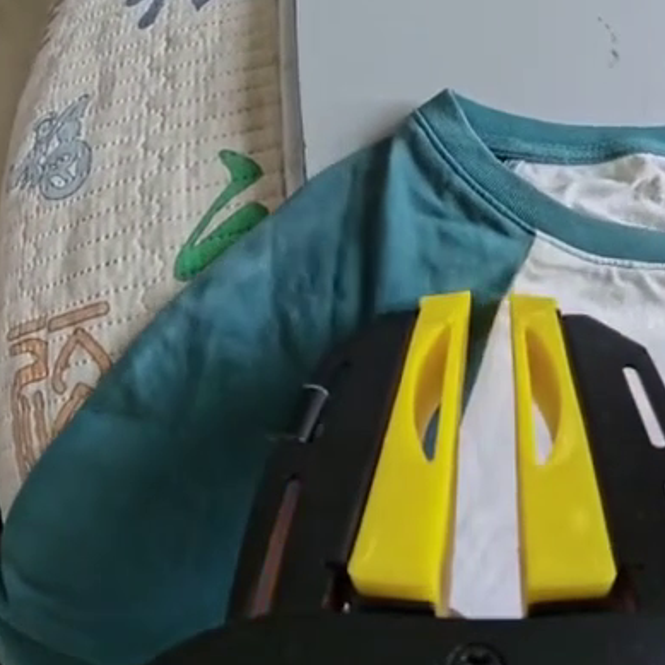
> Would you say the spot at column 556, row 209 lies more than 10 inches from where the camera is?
No
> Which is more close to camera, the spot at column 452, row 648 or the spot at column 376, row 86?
Weighing the spot at column 452, row 648 against the spot at column 376, row 86 for camera distance, the nearer is the spot at column 452, row 648.
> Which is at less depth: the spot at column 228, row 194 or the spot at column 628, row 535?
Of the spot at column 228, row 194 and the spot at column 628, row 535, the camera is closer to the spot at column 628, row 535.
